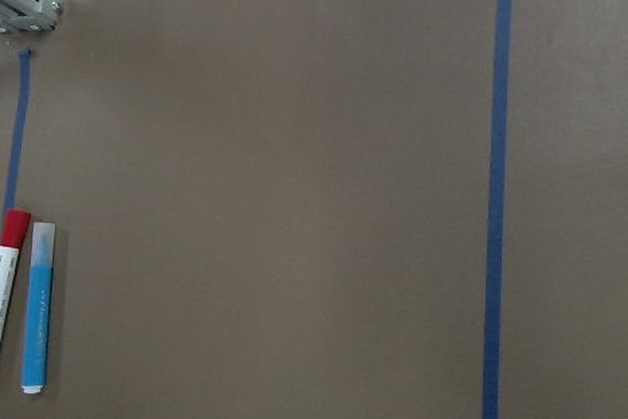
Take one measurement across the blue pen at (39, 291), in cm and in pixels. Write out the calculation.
Physical span ≈ 13.3 cm
Edges: (32, 393), (44, 222)
Span in pixels = √((44 - 32)² + (393 - 222)²) = 171 px
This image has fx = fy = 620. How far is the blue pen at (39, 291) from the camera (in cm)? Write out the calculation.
Depth = focal length × physical span / span in pixels = 620 × 13.3 / 171 = 48.2 cm
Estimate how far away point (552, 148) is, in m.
0.417
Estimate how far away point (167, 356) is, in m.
0.463
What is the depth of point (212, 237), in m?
0.469
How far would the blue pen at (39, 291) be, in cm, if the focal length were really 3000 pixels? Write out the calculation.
Depth = focal length × physical span / span in pixels = 3000 × 13.3 / 171 = 233.3 cm
